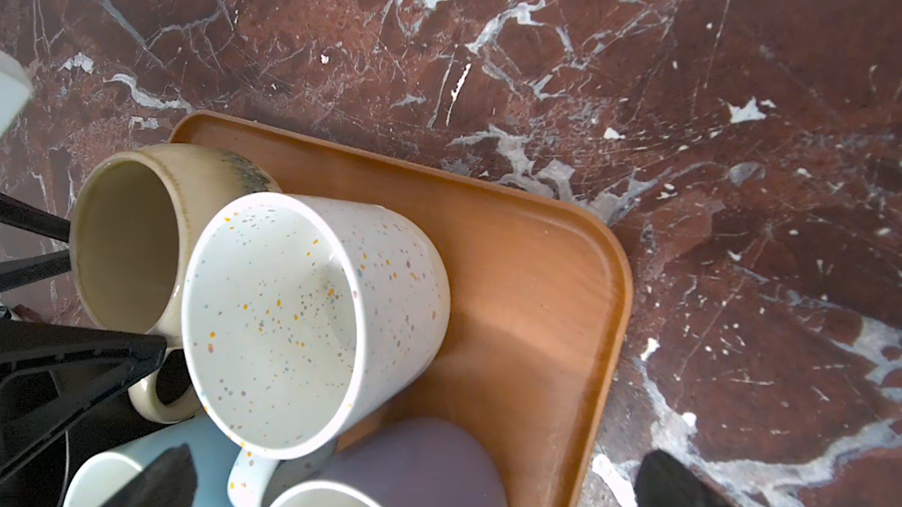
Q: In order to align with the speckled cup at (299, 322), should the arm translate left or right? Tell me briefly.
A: Should be left.
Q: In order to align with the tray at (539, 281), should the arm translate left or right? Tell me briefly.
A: Should be right.
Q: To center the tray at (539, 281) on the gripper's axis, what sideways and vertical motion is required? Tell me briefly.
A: You'd move 0.064m right and 0.034m down.
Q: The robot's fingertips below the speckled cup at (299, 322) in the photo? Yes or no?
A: Yes.
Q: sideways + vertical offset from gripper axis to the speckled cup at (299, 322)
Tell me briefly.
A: Move the gripper 0.054m left and 0.063m down.
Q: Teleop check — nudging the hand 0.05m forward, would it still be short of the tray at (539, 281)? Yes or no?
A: Yes.
